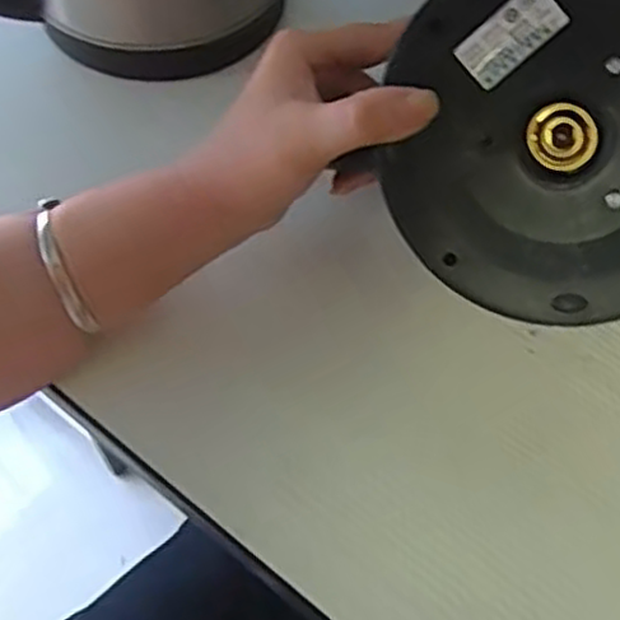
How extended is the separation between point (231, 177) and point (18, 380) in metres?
0.132

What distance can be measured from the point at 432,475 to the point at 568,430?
0.071 m

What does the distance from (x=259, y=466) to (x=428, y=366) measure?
10.0 centimetres

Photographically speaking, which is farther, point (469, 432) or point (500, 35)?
point (469, 432)

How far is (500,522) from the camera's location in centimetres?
41.6

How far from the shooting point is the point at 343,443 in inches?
16.85

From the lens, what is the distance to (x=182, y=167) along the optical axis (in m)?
0.347

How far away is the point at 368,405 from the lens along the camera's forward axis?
1.393 ft

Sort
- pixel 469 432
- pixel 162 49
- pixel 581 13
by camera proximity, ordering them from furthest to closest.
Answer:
pixel 162 49
pixel 469 432
pixel 581 13

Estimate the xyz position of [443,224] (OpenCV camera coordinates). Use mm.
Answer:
(52, -33, 314)

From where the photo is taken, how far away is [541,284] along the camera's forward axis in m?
0.308

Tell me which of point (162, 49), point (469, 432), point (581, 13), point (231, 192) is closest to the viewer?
point (581, 13)

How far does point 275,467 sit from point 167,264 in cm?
12.3

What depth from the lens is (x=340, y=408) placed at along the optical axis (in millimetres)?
427

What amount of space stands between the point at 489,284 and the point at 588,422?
132 mm

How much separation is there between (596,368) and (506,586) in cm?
11.6

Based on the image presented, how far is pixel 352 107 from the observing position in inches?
11.95

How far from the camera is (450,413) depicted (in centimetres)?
41.8

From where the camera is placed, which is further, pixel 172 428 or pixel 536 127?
pixel 172 428

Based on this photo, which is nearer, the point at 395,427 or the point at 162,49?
the point at 395,427

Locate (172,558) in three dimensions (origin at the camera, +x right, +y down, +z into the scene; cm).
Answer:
(-10.1, 18.5, 65.5)

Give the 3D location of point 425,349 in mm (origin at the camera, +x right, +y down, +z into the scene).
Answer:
(59, 20, 416)

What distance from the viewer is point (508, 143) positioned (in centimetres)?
30.4
